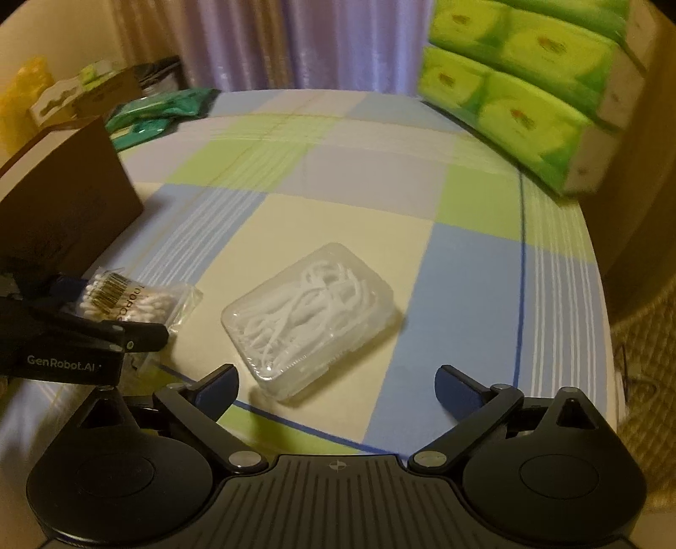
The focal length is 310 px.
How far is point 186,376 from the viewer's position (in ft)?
0.568

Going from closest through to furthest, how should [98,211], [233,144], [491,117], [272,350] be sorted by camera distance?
1. [272,350]
2. [98,211]
3. [491,117]
4. [233,144]

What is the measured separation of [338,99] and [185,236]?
31.0 centimetres

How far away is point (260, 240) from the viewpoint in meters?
0.235

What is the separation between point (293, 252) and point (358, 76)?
1.159m

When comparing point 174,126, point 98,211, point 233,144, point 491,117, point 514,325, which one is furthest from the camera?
point 174,126

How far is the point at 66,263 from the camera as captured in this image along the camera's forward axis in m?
0.216

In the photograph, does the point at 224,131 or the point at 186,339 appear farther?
the point at 224,131

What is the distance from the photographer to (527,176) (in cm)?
26.9

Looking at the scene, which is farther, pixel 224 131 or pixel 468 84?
pixel 224 131

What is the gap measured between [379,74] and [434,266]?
115.0 cm

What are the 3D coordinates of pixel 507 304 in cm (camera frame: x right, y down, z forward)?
(11.5, 1.0, 18.6)

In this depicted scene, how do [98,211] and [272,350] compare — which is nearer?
[272,350]

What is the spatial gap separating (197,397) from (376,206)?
203 mm

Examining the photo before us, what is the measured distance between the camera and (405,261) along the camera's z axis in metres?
0.213

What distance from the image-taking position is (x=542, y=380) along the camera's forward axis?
0.152 m

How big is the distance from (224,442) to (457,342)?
5.81 inches

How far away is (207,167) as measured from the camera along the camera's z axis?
314mm

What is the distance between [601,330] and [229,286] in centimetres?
27.2

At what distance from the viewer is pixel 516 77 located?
224 mm

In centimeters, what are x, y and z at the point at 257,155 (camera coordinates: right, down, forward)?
(-8.3, -14.6, 31.7)

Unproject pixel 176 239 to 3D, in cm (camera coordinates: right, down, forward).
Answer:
(-13.6, -4.3, 24.7)

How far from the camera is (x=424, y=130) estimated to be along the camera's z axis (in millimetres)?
328
